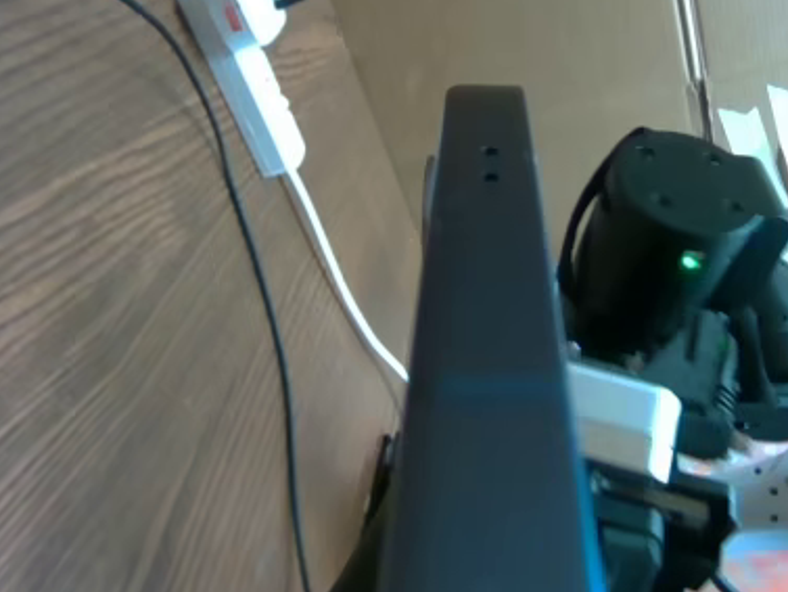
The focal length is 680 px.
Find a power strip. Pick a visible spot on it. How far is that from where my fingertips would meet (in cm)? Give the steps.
Where the fingertips would meet: at (471, 499), depth: about 9.5 cm
Power strip: at (228, 3), depth: about 47.8 cm
Ahead = object depth - fingertip depth = 47.8 - 9.5 = 38.3 cm
Right of the fingertips: about -17.6 cm
Down from the fingertips: about -21.4 cm
Straight-line distance = sqrt(ahead^2 + right^2 + down^2) = sqrt(38.3^2 + (-17.6)^2 + (-21.4)^2) = 47.3 cm
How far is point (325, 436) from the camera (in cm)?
55.0
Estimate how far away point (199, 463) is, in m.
0.388
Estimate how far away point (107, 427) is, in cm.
32.6
